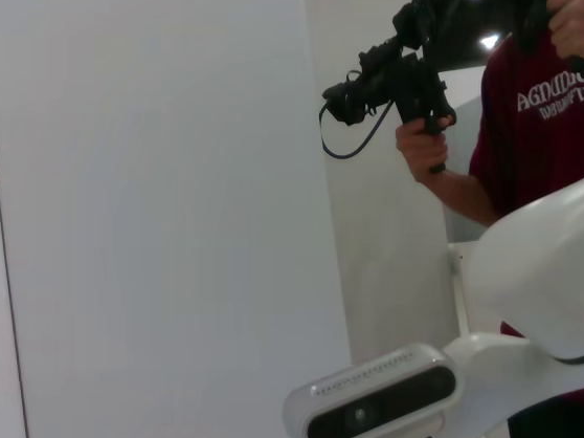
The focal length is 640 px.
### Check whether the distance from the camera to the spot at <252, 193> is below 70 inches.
Yep

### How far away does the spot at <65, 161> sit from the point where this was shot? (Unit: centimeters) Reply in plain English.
The spot at <65, 161> has a depth from the camera of 73.5 centimeters.

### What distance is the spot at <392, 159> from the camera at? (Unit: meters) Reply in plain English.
The spot at <392, 159> appears at a camera distance of 1.875 meters.

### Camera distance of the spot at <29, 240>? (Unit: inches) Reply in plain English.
The spot at <29, 240> sits 28.8 inches from the camera.

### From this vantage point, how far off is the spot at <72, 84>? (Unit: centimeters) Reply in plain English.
The distance from the camera to the spot at <72, 84> is 73.8 centimeters.

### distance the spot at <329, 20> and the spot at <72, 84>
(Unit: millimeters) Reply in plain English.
The spot at <329, 20> and the spot at <72, 84> are 1256 millimeters apart.

